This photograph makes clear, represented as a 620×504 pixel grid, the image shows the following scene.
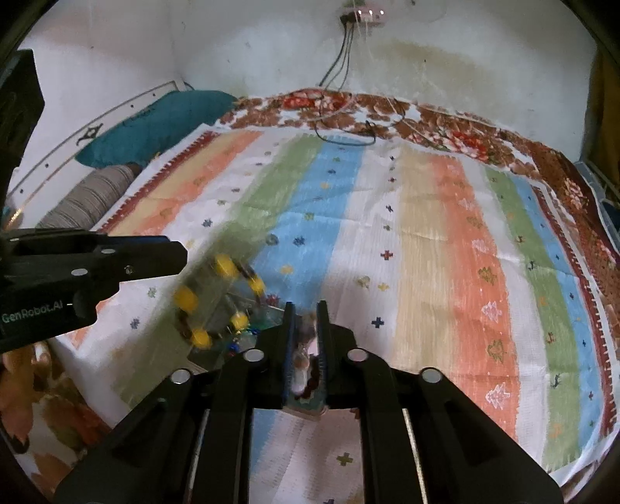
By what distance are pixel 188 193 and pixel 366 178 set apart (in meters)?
0.418

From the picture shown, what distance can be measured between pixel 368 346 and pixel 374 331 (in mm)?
22

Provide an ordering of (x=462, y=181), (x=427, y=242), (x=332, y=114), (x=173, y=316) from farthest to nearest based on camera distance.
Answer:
(x=332, y=114), (x=462, y=181), (x=427, y=242), (x=173, y=316)

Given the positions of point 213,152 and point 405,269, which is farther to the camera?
point 213,152

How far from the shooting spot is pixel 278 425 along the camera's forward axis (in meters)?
0.202

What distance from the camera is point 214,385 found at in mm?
66

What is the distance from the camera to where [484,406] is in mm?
187

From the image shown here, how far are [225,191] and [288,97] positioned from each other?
65.2cm

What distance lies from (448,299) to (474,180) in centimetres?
42.1

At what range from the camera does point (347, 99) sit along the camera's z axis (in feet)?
2.659

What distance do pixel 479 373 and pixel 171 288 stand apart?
453mm

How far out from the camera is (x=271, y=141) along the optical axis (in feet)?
2.172

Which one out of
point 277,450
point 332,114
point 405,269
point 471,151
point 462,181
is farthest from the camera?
point 332,114

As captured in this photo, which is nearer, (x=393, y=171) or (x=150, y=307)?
(x=150, y=307)

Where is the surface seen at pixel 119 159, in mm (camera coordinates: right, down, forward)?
(-637, -316, 563)

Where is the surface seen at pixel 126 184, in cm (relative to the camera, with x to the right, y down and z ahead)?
(-55.1, -20.8, 54.1)

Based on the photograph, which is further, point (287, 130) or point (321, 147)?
point (287, 130)

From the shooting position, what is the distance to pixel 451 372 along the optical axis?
0.228 m

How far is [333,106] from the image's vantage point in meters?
0.813

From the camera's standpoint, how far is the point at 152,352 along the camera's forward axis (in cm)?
25.0

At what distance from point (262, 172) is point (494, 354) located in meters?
0.582

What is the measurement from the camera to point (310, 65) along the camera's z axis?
772 millimetres

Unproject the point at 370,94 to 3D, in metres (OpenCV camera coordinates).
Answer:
(0.247, -0.643, 0.788)
